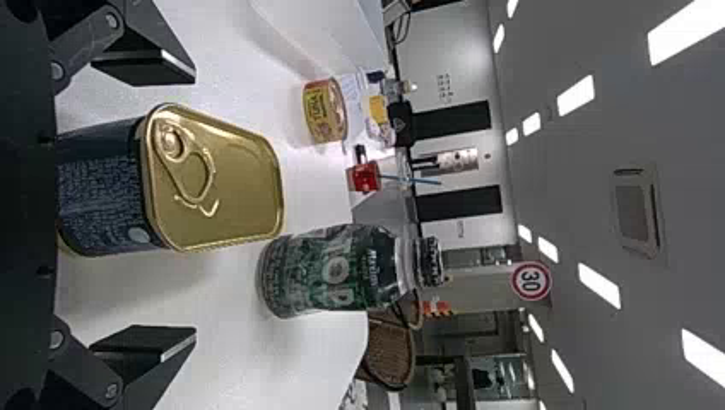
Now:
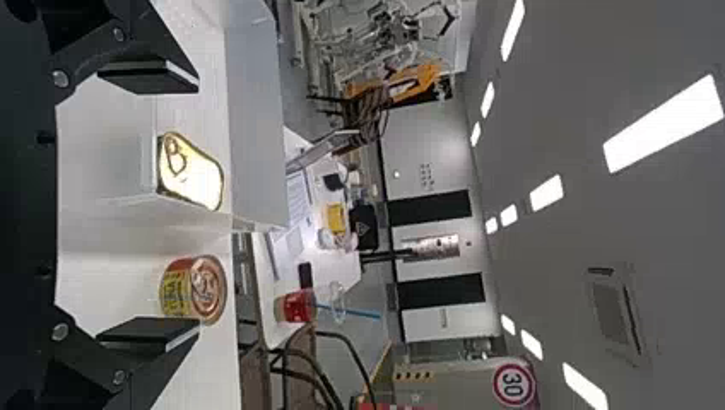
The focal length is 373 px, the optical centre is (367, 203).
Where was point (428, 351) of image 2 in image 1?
[445, 259]
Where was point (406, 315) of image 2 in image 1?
[424, 227]
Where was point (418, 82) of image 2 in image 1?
out of view
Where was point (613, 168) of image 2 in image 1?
[655, 59]
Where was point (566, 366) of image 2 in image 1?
[582, 266]
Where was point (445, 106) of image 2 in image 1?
[467, 7]
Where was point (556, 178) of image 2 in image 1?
[589, 78]
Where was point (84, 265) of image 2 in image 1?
[265, 56]
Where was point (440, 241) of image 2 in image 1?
[459, 155]
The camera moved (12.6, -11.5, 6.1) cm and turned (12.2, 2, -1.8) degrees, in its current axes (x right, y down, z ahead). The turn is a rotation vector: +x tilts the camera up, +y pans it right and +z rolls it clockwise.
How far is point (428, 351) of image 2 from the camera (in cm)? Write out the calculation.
Same point in image 1: (445, 259)
Lens distortion: small
Corrected for the turn = (445, 259) rotated by (-12.2, -2, 1.8) degrees = (432, 346)
Parallax in y = 346 - 351 = -5 px, too small to triangulate
Depth: about 883.2 cm
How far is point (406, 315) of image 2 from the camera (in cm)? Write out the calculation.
Same point in image 1: (424, 227)
Lens distortion: small
Corrected for the turn = (424, 227) rotated by (-12.2, -2, 1.8) degrees = (411, 310)
Parallax in x = 411 - 406 = 5 px, too small to triangulate
Depth: about 901.6 cm
